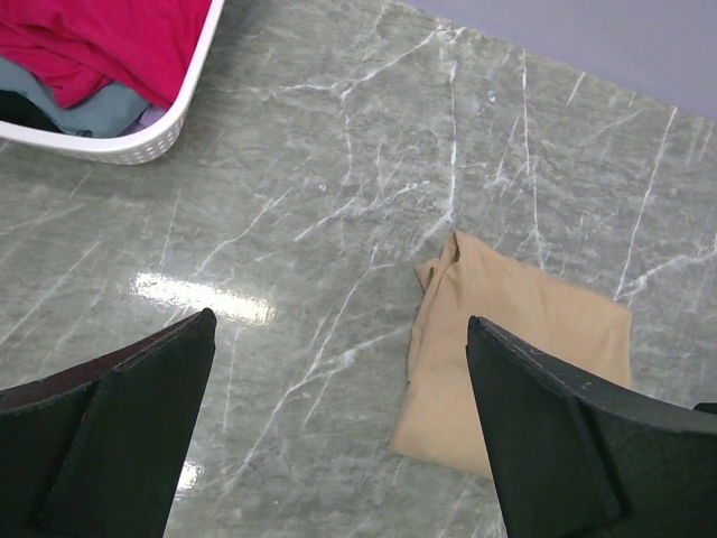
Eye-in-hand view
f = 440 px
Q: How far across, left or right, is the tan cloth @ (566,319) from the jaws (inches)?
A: 9.1 right
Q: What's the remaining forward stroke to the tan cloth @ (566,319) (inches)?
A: 7.3
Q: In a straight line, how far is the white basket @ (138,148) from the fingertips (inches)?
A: 12.6
